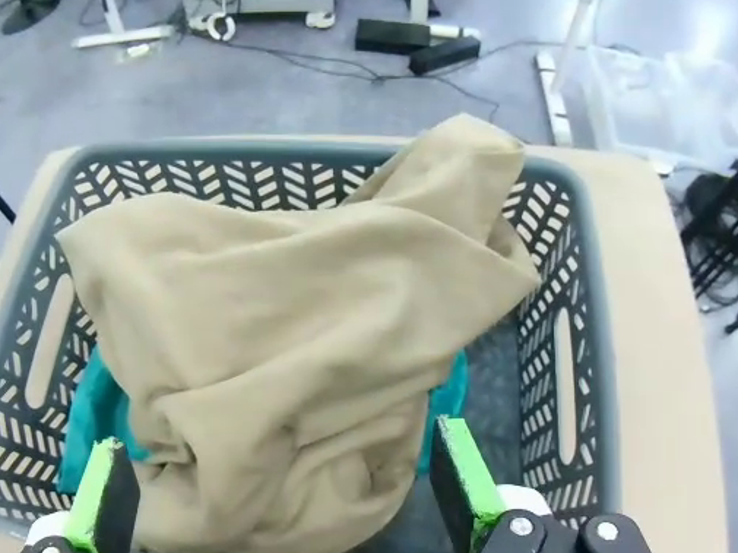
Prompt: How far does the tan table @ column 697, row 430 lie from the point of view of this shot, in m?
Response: About 0.316 meters.

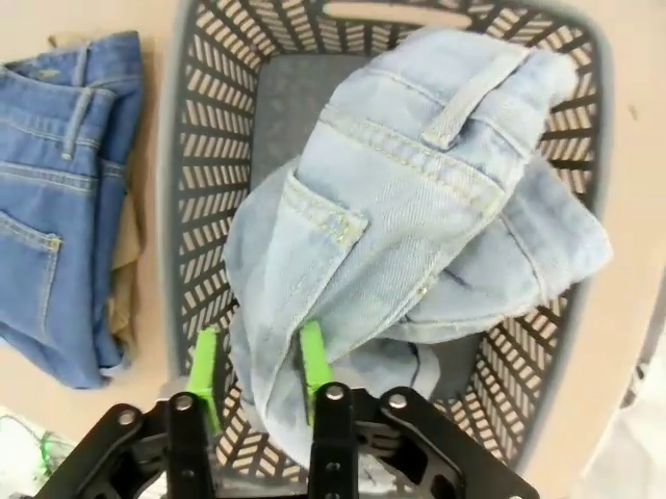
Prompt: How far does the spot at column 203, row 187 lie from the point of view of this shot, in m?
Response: About 0.208 meters.

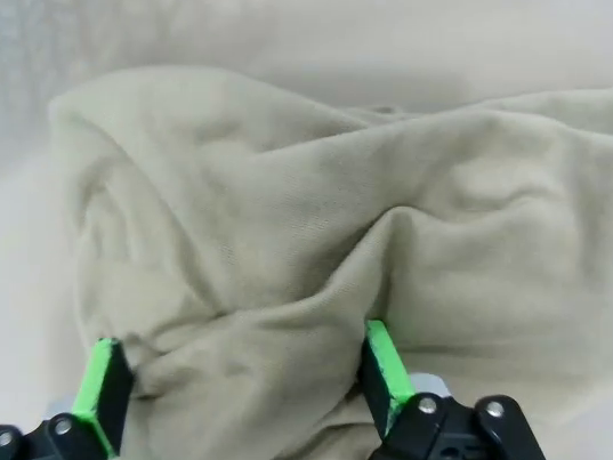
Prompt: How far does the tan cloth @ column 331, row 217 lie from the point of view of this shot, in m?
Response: About 0.121 meters.

